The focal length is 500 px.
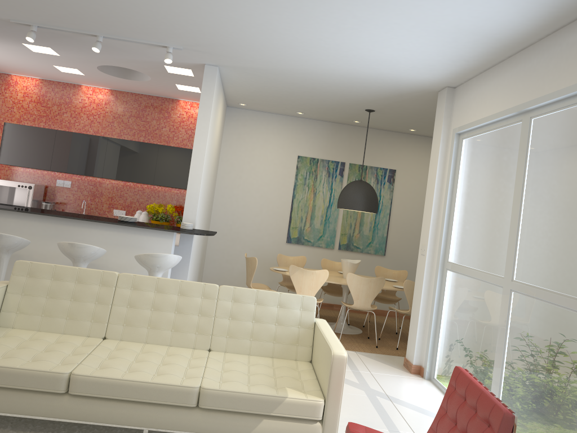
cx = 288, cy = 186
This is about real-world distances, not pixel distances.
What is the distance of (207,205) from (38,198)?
291cm

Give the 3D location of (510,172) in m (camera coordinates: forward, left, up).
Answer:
(4.26, -1.90, 0.13)

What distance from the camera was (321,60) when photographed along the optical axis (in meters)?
5.28

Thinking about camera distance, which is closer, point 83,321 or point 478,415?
point 478,415

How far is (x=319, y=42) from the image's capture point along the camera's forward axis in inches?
186

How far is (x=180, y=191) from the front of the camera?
8392 mm

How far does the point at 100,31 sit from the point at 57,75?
3065 mm

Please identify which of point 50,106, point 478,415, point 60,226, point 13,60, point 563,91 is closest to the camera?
point 478,415

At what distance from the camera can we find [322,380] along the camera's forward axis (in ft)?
10.9

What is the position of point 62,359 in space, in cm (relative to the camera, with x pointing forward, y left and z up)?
(321, 145, -111)

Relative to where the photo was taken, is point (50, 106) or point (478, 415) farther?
point (50, 106)

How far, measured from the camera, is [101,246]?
206 inches

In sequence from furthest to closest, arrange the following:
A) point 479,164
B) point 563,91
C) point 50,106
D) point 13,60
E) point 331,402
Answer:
point 50,106 → point 13,60 → point 479,164 → point 563,91 → point 331,402

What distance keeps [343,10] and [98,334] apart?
310cm

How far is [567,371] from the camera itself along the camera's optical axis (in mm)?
3208

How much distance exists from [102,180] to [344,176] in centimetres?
407

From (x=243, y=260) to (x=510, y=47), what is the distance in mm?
5544

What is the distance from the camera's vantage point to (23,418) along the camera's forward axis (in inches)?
128

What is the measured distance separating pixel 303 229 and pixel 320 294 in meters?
1.14

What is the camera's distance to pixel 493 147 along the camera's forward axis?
4.63 meters

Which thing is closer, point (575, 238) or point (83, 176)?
point (575, 238)

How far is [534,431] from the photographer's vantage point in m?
3.46

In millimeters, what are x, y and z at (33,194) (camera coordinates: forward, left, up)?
(7770, 3972, -112)
